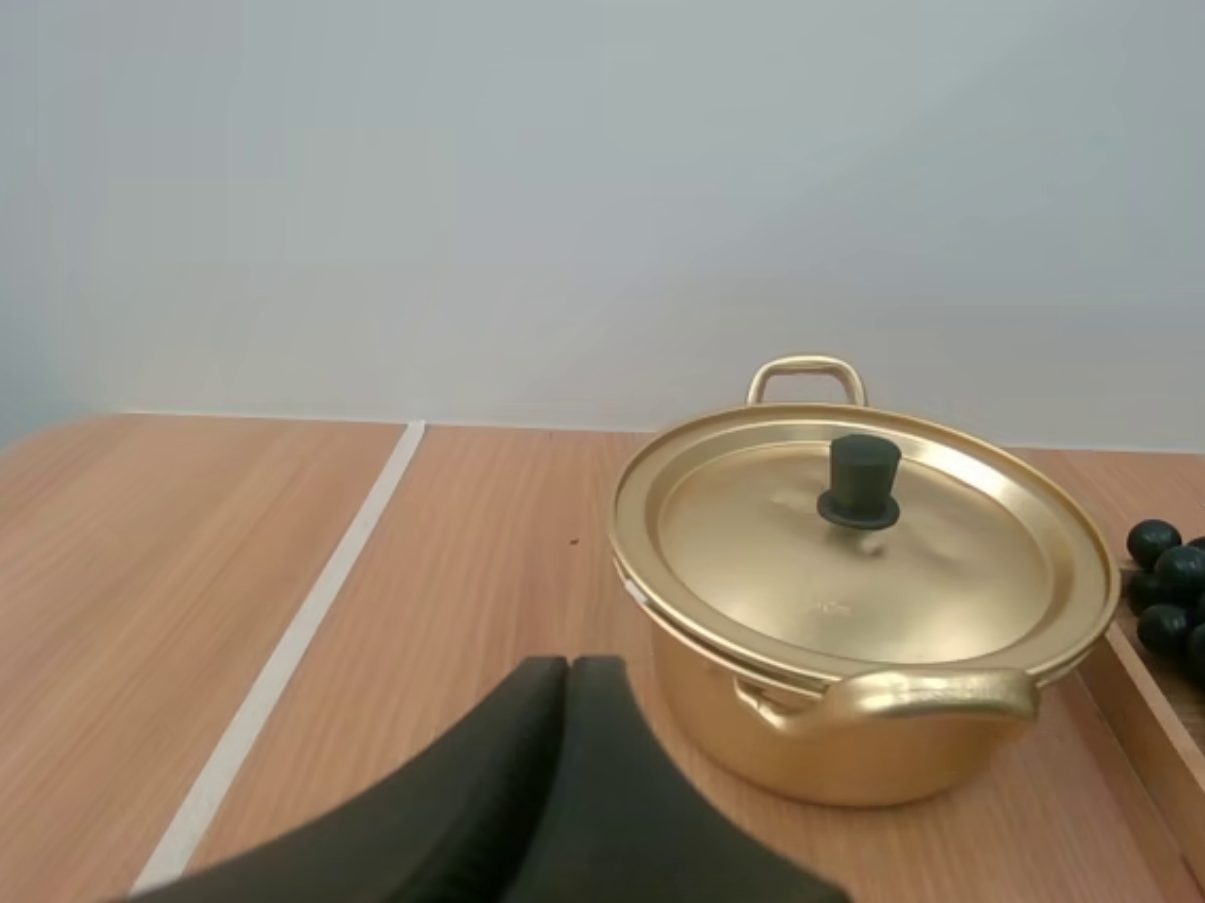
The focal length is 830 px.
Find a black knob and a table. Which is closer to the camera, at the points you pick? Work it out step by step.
Black knob: pixel (862, 480), depth ≈ 27.2 cm
Table: pixel (187, 543), depth ≈ 38.7 cm
Compare the depths: 27.2 < 38.7
Answer: black knob
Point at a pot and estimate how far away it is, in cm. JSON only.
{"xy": [822, 738], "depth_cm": 23.1}
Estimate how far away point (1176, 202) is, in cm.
42.4
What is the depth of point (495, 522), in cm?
41.4
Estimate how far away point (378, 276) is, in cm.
45.4
